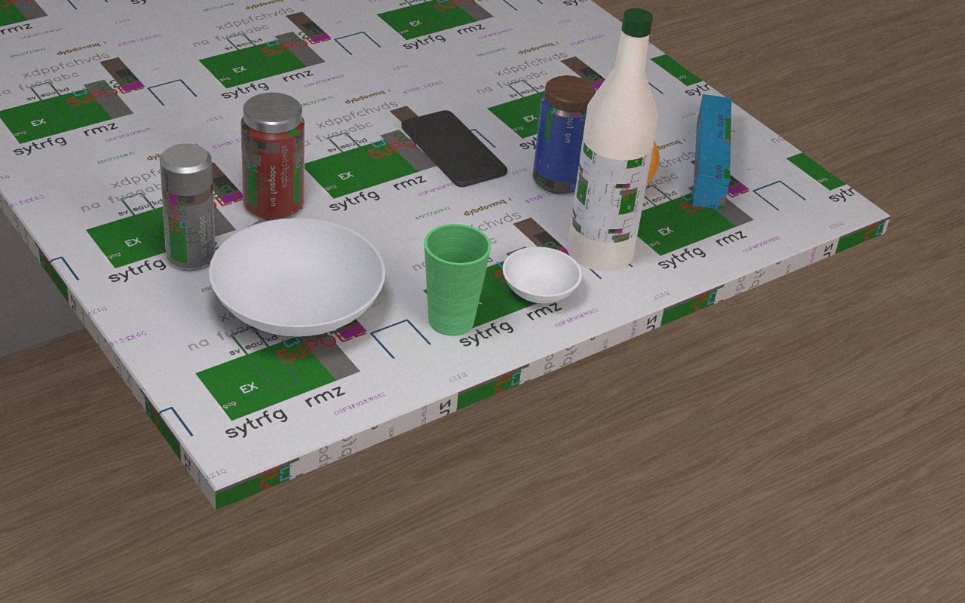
### Need depth of the jar at (273,155) from the camera. I need it in cm. A rough figure will do.
166 cm

### Distance of the spot at (254,226) from the lens? I need it in cm. A rough figure will do.
163 cm

### Need to know how much deeper the phone at (454,148) is than the bottle at (615,156). I need it in cm. A rough figure will do.
25 cm

### What is the Euclidean distance between the bottle at (615,156) and the jar at (273,155)? I need it in cm. A rough figure will do.
37 cm

